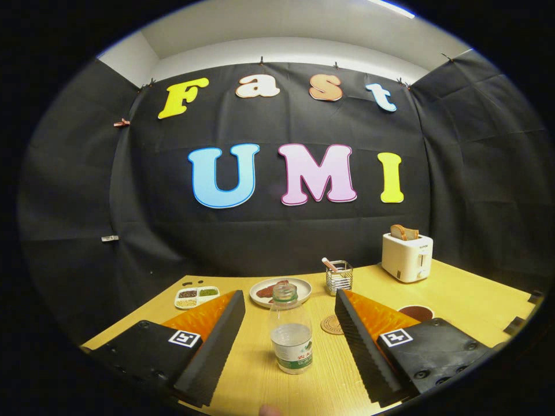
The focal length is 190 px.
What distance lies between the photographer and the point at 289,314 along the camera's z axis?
0.20m

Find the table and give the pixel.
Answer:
[474, 294]

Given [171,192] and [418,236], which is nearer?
[418,236]

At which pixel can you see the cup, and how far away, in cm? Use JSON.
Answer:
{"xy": [416, 312], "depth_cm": 22.7}

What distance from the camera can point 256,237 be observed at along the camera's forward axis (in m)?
0.76

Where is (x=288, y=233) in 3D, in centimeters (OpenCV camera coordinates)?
(4.3, 12.1, 77.1)

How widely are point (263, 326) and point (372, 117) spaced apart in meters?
1.16

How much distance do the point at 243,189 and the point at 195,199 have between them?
0.712ft

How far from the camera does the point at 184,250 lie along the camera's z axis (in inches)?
29.69

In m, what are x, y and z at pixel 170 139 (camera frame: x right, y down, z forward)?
(-0.525, -0.381, 0.757)

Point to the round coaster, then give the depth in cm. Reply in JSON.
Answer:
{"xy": [332, 325], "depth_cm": 33.6}

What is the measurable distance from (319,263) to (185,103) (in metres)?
1.14

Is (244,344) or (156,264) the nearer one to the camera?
(244,344)

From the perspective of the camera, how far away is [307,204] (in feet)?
2.57

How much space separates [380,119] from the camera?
848mm

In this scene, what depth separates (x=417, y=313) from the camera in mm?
225

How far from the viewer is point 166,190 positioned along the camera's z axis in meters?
0.75

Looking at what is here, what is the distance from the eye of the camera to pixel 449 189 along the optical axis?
2.492ft

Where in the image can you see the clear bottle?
(291, 332)

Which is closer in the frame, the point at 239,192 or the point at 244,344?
the point at 244,344

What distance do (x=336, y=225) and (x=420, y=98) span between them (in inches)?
49.48
